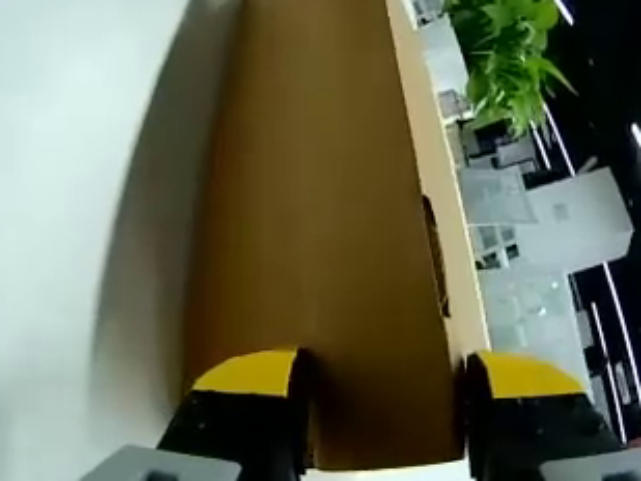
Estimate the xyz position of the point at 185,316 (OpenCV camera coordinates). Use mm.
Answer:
(-54, 32, 168)

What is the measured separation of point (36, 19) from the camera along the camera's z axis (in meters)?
0.117

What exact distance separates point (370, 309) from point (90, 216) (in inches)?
3.82

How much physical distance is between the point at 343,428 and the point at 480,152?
5811 millimetres

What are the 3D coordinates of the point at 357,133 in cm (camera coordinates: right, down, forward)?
(1.4, -3.9, 15.8)

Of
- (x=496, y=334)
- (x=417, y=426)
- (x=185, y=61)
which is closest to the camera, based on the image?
(x=417, y=426)

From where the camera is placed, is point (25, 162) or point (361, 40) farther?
point (361, 40)

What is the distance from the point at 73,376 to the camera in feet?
0.376

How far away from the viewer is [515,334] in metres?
1.095

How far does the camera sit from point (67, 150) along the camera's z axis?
129 mm

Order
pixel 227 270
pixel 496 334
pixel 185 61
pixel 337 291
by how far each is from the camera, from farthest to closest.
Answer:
1. pixel 496 334
2. pixel 185 61
3. pixel 227 270
4. pixel 337 291

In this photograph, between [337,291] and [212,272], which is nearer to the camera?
[337,291]

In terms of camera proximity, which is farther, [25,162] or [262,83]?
[262,83]

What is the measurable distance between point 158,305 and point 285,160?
0.076 meters

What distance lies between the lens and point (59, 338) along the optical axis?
113mm

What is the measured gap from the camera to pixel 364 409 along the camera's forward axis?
11.5cm

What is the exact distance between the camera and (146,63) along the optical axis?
0.565 feet

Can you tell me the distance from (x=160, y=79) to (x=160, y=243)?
0.075 metres

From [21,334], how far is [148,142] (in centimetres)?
9.6

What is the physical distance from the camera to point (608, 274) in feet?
16.812

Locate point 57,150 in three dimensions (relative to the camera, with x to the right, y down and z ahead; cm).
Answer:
(-8.9, -2.5, 12.5)

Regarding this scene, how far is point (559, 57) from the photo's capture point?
4.427m

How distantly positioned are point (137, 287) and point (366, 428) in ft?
0.300
